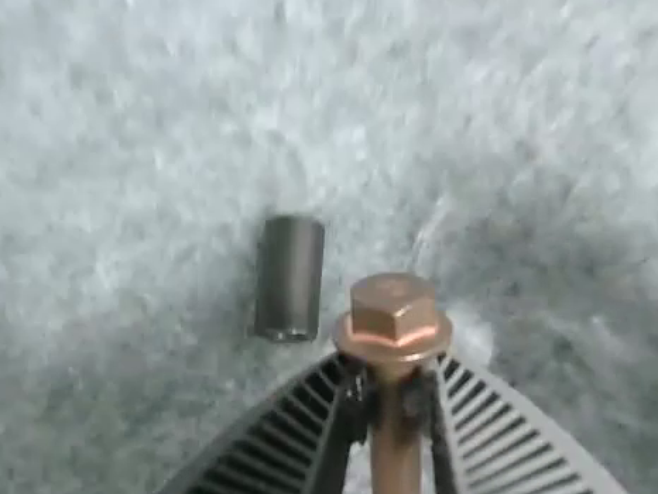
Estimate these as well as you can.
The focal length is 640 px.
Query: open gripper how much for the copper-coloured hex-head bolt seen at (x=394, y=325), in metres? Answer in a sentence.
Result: A gripper closing on the copper-coloured hex-head bolt seen at (x=394, y=325) needs an opening of about 0.019 metres.
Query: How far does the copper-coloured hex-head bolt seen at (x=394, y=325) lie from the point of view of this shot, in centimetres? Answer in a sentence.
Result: The copper-coloured hex-head bolt seen at (x=394, y=325) has a depth from the camera of 11.1 centimetres.
